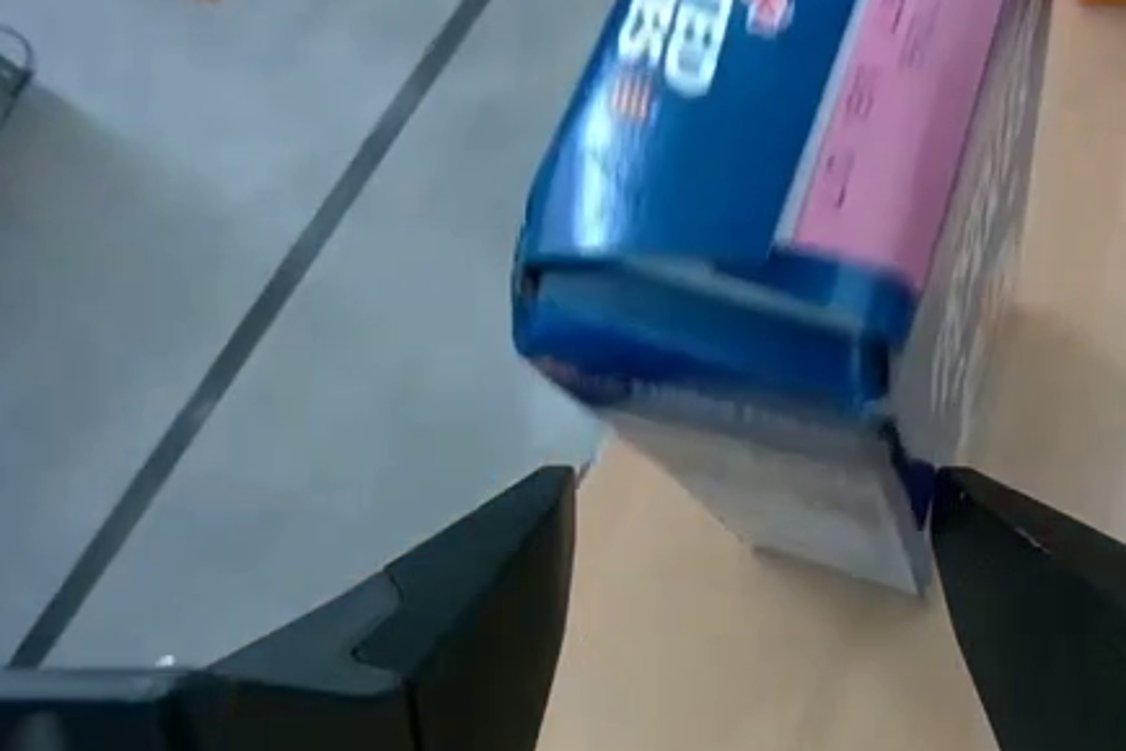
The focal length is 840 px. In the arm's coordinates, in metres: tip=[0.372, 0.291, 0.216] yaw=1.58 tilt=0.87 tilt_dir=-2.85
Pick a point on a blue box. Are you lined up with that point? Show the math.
Blue box: at (788, 198)
Going straight down, the gripper lands at: (766, 508)
Offset right in the image ≈ 0.014 m
Offset up in the image ≈ 0.011 m
Image right, in the arm's axes = (cos(yaw), sin(yaw)) = (cos(1.58), sin(1.58)) = (-0.009, 1.000)
Image up, in the arm's axes = (-sin(yaw), cos(yaw)) = (-1.000, -0.009)
Move = offset right × image right + offset up × image up = 0.014 × (-0.009, 1.000) + 0.011 × (-1.000, -0.009) = (-0.011, 0.014) m
New position = tip + move = (0.372, 0.291) + (-0.011, 0.014) = (0.361, 0.305) m
Distance to move = √((-0.011)² + 0.014²) = 0.018 m
Lined up (within 0.02 m)? 0.018 < 0.02, so yes
